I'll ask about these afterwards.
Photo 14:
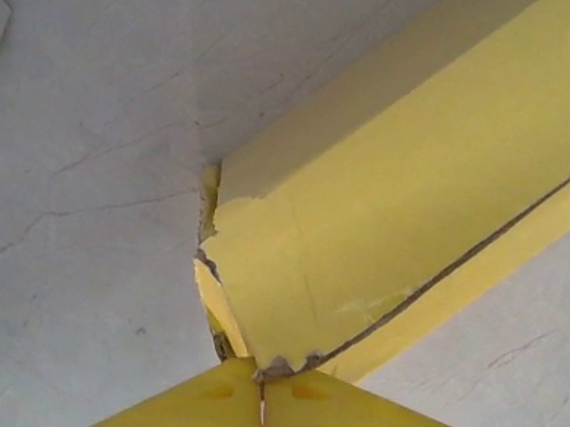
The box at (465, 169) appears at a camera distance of 10.2 centimeters.
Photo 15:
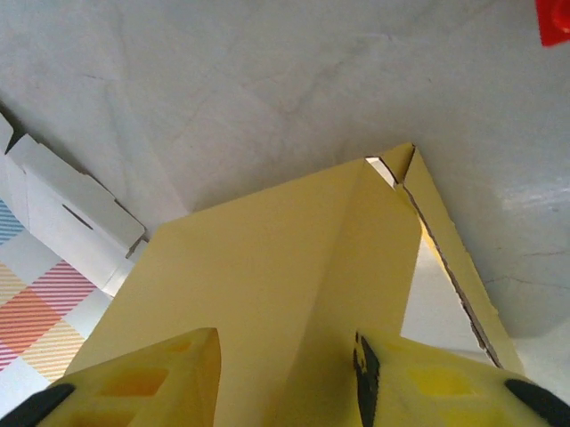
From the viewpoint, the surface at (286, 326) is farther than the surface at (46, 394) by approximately 4.3 centimeters.
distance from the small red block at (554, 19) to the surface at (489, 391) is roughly 8.7 centimeters
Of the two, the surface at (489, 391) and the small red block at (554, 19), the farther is the small red block at (554, 19).
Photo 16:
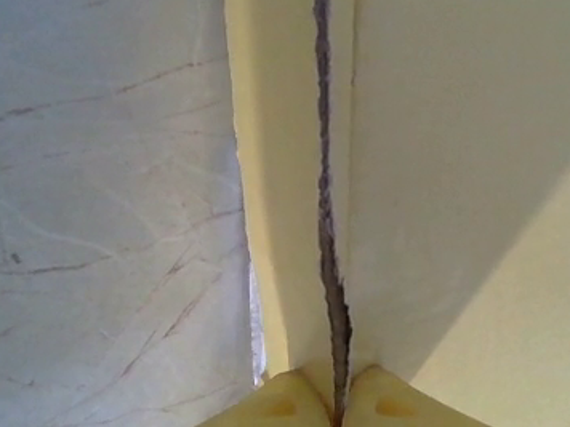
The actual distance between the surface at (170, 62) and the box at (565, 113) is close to 7.2 centimeters.
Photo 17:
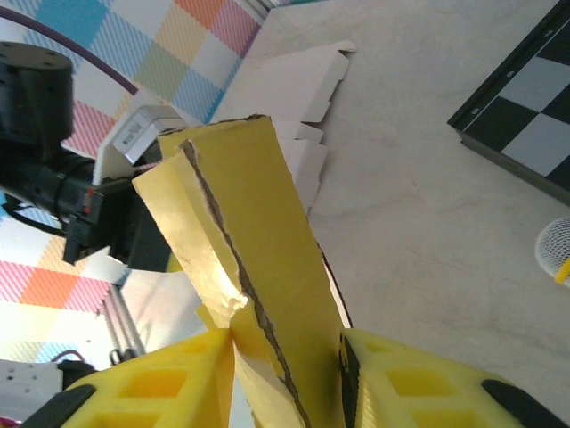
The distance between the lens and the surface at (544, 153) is 26.3 centimeters.
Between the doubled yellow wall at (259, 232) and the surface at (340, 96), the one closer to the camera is the doubled yellow wall at (259, 232).
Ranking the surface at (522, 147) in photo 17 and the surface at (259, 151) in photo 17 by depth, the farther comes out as the surface at (522, 147) in photo 17.
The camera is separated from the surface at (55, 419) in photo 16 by 9.9 centimeters.
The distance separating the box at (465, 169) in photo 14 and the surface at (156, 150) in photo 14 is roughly 14.7 centimeters.
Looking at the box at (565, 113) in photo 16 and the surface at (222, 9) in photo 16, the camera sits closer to the surface at (222, 9) in photo 16.
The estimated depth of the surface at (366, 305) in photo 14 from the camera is 8.9 centimeters.
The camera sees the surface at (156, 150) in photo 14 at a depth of 22.4 centimeters.
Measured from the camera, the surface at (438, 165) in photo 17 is 36.2 centimeters away.
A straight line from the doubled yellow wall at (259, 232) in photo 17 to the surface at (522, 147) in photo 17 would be 28.3 centimeters long.
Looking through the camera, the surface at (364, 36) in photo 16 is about 8.9 centimeters away.
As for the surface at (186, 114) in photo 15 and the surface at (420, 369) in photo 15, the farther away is the surface at (186, 114) in photo 15.
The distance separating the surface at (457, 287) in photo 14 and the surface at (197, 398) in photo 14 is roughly 4.3 centimeters.
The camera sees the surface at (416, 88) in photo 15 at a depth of 12.8 centimeters.
